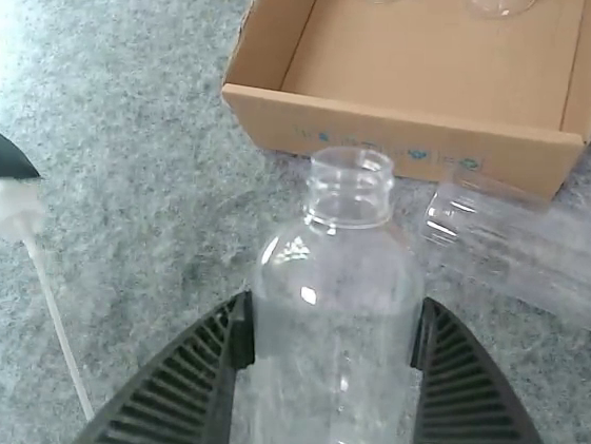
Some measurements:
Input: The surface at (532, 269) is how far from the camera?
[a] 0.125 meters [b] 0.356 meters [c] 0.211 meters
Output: [c] 0.211 meters
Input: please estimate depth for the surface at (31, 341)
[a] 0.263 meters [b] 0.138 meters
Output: [a] 0.263 meters
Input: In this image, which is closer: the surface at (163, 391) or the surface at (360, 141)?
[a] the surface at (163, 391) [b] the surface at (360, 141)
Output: [a] the surface at (163, 391)
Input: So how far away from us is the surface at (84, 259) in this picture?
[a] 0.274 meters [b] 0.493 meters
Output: [a] 0.274 meters
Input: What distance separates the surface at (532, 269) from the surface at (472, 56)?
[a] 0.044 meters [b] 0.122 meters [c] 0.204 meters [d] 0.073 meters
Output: [b] 0.122 meters
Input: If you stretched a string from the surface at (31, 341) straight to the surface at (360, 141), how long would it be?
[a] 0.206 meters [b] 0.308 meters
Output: [a] 0.206 meters
